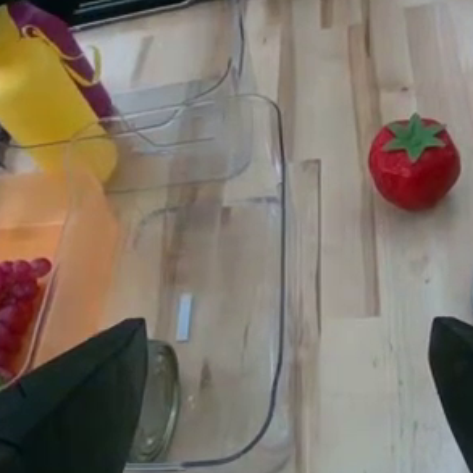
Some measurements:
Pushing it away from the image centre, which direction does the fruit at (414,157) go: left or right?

Right.

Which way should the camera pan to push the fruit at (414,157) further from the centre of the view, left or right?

Left.

